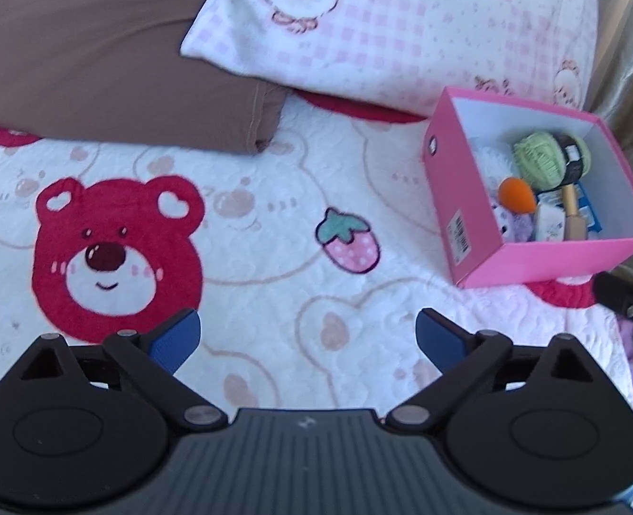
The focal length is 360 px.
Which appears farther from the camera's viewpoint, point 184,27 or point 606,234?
point 606,234

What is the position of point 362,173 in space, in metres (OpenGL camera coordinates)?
(0.056, 0.100, -0.417)

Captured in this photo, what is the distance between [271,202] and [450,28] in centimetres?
33.5

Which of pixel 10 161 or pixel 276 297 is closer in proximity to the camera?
pixel 276 297

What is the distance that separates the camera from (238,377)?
0.308 meters

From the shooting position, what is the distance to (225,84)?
371 mm

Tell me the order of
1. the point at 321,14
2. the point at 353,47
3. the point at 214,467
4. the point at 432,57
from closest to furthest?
1. the point at 214,467
2. the point at 321,14
3. the point at 353,47
4. the point at 432,57

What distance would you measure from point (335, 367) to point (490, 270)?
0.578ft

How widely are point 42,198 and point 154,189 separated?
17.4 cm

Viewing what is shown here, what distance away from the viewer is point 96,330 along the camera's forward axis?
30.8 centimetres

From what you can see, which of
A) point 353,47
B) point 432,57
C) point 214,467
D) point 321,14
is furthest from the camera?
point 432,57

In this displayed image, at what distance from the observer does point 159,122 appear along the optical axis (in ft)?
1.257

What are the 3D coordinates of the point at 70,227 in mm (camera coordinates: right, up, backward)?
(-297, 31, -352)

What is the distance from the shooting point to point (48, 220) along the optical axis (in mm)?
353

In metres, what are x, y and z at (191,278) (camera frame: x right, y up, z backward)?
(-0.127, -0.023, -0.349)

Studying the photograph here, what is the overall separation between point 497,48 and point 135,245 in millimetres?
544

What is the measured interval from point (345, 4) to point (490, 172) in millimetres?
270

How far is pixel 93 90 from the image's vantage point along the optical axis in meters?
0.356

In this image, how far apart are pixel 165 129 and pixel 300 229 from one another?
210 millimetres

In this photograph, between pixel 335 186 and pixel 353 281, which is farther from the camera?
pixel 335 186

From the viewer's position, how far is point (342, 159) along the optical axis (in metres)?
0.422

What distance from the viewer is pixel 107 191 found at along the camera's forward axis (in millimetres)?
377

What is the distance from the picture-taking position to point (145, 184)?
1.267 feet
